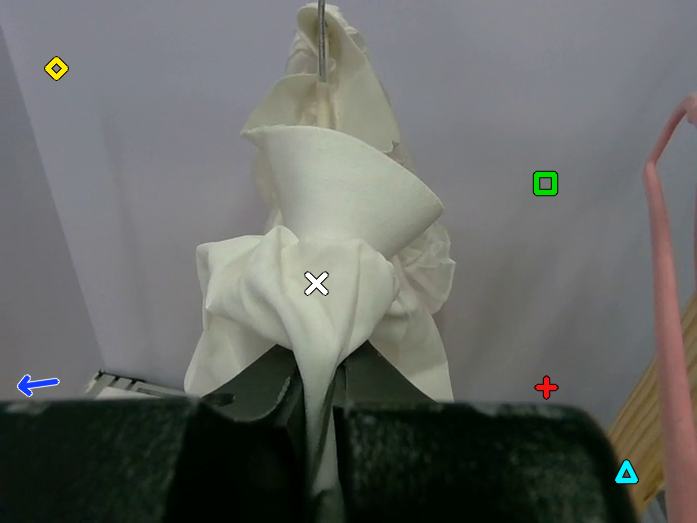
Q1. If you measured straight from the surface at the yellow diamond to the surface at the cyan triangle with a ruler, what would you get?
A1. 0.645 m

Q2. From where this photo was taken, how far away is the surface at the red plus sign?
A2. 0.585 m

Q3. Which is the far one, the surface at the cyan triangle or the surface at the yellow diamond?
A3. the surface at the yellow diamond

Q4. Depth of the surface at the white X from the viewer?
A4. 0.110 m

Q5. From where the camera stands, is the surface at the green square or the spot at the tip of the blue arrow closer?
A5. the surface at the green square

